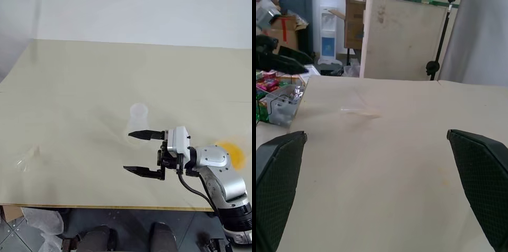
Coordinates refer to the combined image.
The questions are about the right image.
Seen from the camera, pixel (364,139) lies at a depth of 35 cm.
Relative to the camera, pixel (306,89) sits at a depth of 50 cm.
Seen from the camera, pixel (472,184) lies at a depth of 8 cm.
